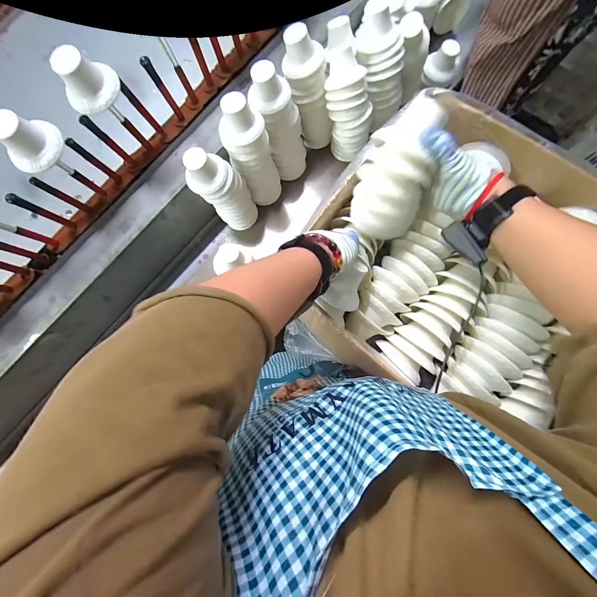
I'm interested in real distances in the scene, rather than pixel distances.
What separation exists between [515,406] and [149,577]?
20.03 inches

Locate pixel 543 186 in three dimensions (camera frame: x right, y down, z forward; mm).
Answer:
(406, -185, 465)

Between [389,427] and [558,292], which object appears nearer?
[389,427]

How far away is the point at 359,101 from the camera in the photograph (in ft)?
2.174

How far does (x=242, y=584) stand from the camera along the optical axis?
0.145 m

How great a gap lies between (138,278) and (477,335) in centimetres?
82.4

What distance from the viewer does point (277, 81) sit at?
1.961ft

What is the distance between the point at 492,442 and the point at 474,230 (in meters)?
0.282

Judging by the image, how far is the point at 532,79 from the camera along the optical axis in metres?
0.821

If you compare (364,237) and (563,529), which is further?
(364,237)

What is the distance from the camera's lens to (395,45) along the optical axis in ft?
2.129

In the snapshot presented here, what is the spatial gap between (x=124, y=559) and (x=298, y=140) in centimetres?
82.1

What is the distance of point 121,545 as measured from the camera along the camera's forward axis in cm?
10.4

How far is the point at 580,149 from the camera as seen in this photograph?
112.9cm

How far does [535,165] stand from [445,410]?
44.9 centimetres

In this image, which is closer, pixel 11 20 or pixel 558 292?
pixel 558 292

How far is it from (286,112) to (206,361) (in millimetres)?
670

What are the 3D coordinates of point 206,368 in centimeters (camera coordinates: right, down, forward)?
(-5.4, 4.1, 16.4)

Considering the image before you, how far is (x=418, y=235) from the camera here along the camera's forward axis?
1.494ft

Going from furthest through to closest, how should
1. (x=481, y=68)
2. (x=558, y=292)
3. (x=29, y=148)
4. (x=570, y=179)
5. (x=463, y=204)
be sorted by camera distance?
1. (x=481, y=68)
2. (x=29, y=148)
3. (x=570, y=179)
4. (x=463, y=204)
5. (x=558, y=292)

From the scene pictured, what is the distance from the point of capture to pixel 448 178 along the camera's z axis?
36.7cm

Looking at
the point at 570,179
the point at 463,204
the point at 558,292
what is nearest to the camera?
the point at 558,292

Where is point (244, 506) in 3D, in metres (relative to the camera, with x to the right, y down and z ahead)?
(-0.037, 0.142, 0.191)
